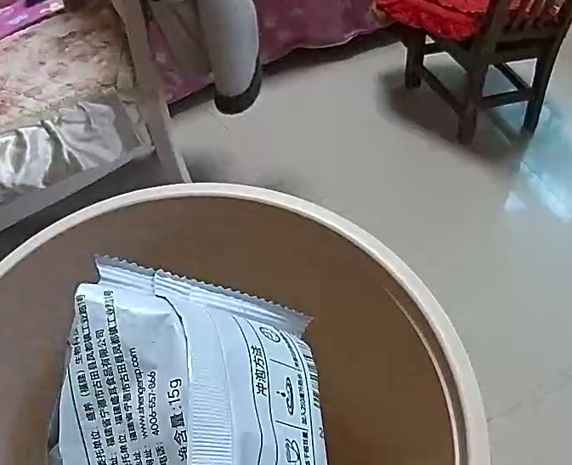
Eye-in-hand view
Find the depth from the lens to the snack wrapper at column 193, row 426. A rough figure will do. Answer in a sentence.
From where the picture was taken, the snack wrapper at column 193, row 426 is about 0.12 m away.
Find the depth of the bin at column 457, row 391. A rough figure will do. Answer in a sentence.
From where the picture was taken, the bin at column 457, row 391 is about 0.20 m away.
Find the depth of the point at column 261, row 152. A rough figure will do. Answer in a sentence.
From where the picture was taken, the point at column 261, row 152 is about 1.28 m away.
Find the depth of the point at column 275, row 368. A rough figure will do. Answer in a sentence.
From where the picture was taken, the point at column 275, row 368 is about 0.15 m away.
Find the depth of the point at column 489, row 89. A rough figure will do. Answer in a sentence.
From where the picture was taken, the point at column 489, row 89 is about 1.35 m away.
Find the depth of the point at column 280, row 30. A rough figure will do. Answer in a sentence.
From where the picture was taken, the point at column 280, row 30 is about 1.38 m away.
